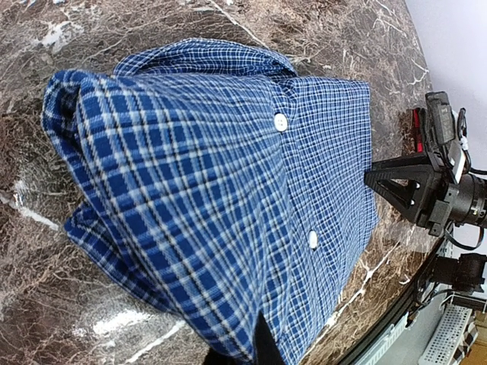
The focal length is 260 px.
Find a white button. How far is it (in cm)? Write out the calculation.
Location: (279, 118)
Edges: (279, 113), (282, 131)
Apparent size = √((282 − 279)² + (131 − 113)²) = 18 px
Actual size ≈ 1.4 cm
Depth = focal length × actual size / apparent size = 260 × 1.4 / 18 = 20.2 cm
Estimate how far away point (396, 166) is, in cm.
26.5
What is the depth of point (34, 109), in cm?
13.8
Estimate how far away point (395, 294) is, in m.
0.388
